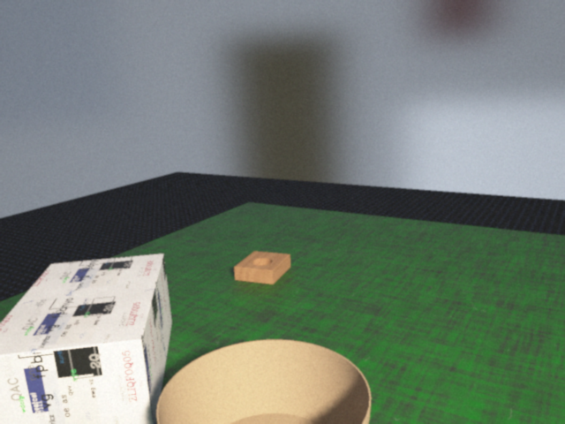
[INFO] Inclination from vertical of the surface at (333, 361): 6 deg
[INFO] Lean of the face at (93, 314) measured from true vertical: 90 deg
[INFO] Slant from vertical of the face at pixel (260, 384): 19 deg
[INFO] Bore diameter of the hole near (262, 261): 0.028 m
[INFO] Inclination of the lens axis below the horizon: 15 deg
